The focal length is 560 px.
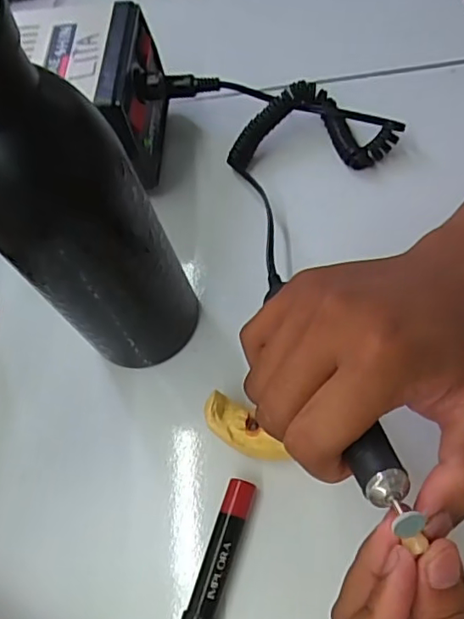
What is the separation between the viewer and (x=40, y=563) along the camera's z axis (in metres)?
0.314

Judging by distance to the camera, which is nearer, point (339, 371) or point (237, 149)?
point (339, 371)

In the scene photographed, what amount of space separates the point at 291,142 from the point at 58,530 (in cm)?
30.7

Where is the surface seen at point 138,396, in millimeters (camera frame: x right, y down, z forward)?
(-57, 55, 349)

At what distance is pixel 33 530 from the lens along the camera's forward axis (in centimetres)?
32.3

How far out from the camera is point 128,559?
12.35 inches

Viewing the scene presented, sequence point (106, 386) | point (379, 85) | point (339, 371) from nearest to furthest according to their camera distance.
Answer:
1. point (339, 371)
2. point (106, 386)
3. point (379, 85)

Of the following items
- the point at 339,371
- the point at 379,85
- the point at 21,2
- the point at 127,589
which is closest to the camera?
the point at 339,371

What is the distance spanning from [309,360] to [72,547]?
199 millimetres

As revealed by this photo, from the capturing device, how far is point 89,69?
0.366 meters

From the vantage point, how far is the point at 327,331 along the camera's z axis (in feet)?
0.686

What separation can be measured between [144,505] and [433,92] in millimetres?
380

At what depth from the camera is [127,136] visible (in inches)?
14.71

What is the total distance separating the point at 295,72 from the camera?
1334 mm

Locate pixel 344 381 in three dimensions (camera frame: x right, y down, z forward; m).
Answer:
(0.041, 0.026, 0.198)

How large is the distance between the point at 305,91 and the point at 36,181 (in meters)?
0.246

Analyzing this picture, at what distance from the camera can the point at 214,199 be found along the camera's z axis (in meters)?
0.430

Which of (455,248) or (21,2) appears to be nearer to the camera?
(455,248)

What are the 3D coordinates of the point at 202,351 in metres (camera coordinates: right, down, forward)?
(-0.017, 0.027, 0.355)

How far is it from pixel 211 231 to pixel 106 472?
0.195 metres

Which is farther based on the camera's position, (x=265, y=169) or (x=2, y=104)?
(x=265, y=169)

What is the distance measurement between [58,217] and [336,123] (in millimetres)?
237

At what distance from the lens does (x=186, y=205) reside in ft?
1.398
